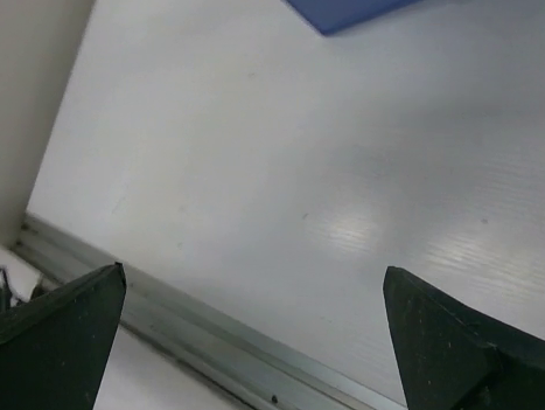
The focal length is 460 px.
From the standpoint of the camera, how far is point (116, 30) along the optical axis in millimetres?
703

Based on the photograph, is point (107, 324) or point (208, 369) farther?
point (208, 369)

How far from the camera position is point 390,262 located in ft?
1.111

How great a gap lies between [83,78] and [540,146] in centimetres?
66.9

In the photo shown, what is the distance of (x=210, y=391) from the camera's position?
412 millimetres

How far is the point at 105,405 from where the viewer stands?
49.7cm

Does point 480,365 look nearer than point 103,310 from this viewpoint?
Yes

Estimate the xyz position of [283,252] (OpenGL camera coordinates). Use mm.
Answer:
(9, -42, -403)

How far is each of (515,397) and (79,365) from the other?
0.325ft

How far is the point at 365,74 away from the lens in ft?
1.293

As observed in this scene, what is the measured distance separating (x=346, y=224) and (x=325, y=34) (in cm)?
18.6

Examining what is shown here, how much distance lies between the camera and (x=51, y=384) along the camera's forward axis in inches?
3.97

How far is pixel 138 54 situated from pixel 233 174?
0.295 m

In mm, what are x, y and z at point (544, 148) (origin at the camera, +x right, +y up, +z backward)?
(174, 36, -293)

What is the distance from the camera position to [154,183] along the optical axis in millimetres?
544

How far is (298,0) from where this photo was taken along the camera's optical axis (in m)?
0.388

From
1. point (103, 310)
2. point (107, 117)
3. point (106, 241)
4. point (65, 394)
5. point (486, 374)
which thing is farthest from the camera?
point (107, 117)

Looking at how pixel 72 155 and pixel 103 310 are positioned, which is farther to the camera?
pixel 72 155

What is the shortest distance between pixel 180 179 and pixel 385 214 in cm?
25.5

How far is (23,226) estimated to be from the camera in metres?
0.778

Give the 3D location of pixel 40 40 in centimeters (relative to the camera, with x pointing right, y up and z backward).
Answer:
(-39.3, 27.8, -77.3)

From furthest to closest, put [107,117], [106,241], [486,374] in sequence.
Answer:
[107,117], [106,241], [486,374]

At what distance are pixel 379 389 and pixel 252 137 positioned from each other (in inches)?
10.28
